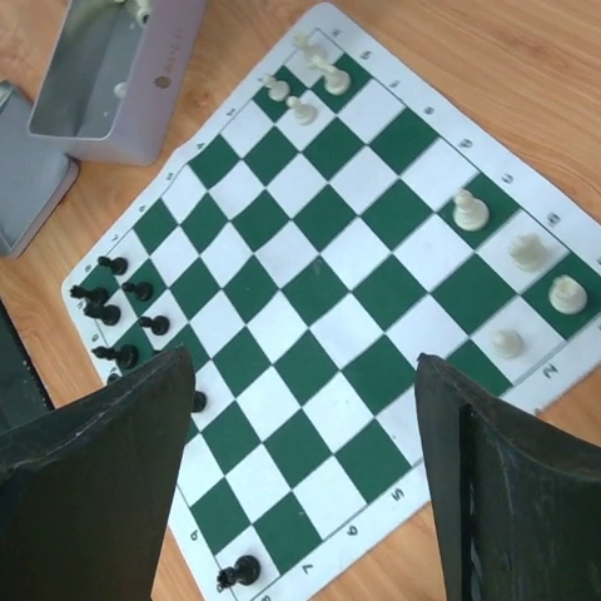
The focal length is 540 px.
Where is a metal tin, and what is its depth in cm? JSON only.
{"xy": [14, 172], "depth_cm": 55.2}
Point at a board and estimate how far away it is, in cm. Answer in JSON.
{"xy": [316, 272], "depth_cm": 36.7}
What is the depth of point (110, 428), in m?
0.093
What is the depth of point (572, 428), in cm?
28.1
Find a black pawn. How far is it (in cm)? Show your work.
Pixel: (242, 575)
Edges: (218, 575), (259, 568)
Apparent span = sqrt((259 - 218)**2 + (575 - 568)**2) = 42 px
Physical span ~ 2.6 cm
Distance from the camera = focal length * physical span / apparent span = 540 * 2.6 / 42 = 33.4 cm
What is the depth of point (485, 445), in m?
0.084
